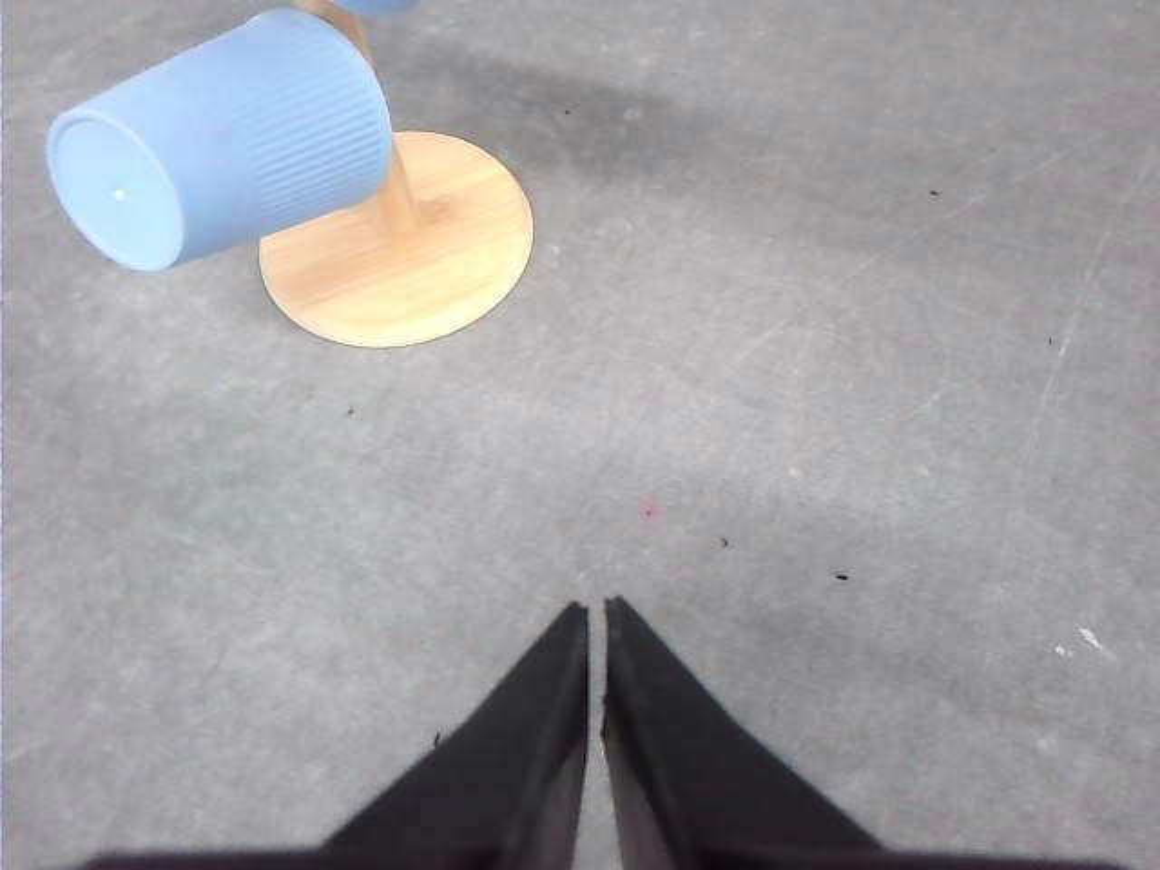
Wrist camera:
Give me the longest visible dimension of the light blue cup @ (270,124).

0.124m.

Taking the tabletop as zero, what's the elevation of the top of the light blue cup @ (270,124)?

0.174m.

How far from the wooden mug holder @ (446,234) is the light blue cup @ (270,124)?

0.161m.

